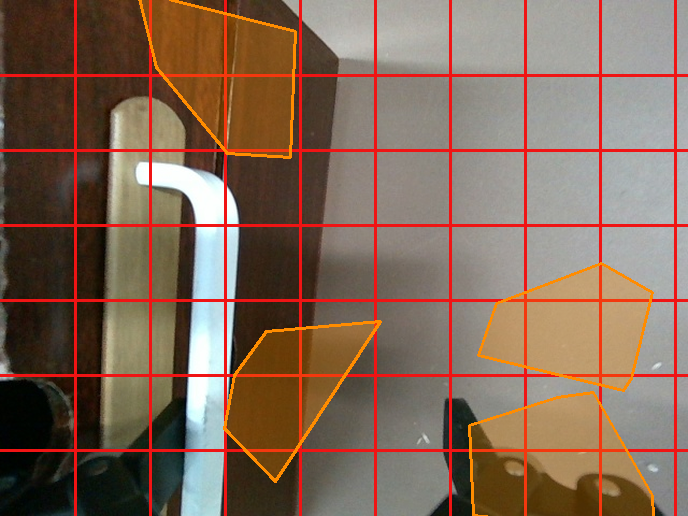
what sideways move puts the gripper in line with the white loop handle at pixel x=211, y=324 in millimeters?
left 33
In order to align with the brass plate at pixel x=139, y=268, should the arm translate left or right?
left
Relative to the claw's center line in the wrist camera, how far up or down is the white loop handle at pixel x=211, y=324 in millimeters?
up 45
